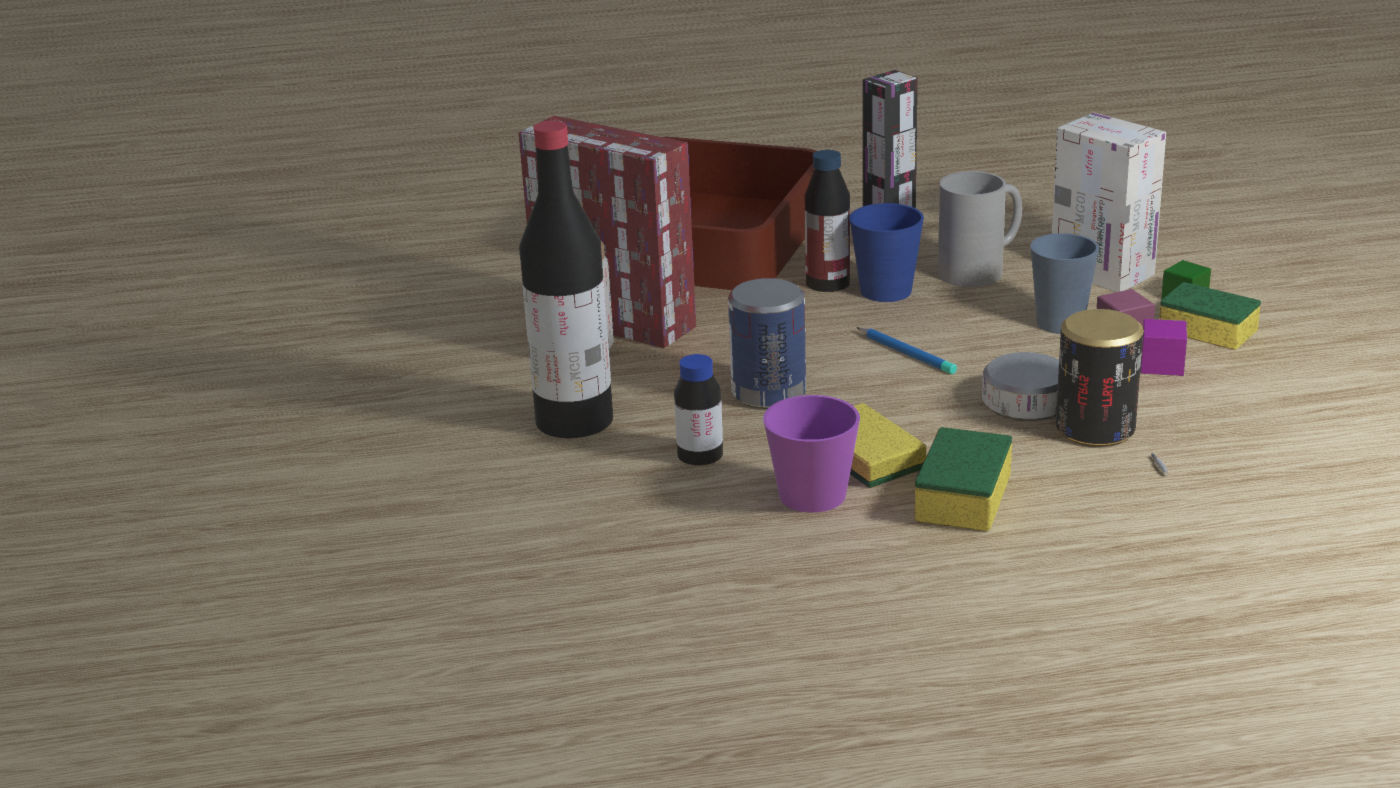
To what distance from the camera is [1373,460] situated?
1.678 metres

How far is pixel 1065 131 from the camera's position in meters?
1.987

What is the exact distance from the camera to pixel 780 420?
5.437 feet

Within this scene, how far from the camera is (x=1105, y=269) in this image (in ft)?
6.603

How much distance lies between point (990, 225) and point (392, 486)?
2.368 ft

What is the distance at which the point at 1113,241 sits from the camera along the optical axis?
1.991 meters

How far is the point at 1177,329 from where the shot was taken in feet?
6.022

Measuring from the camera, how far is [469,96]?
8.820 ft

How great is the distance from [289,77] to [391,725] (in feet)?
5.352

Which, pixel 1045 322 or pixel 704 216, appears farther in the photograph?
pixel 704 216

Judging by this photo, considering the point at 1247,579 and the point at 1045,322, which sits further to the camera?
the point at 1045,322

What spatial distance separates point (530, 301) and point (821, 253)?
42.3 cm

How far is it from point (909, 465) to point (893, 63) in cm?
119.8

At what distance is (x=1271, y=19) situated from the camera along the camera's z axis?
285.6cm

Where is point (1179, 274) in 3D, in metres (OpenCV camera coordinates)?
(0.508, -0.127, 1.963)

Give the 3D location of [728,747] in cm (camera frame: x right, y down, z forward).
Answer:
(2.1, 25.9, 135.5)

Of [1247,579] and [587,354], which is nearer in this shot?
[1247,579]
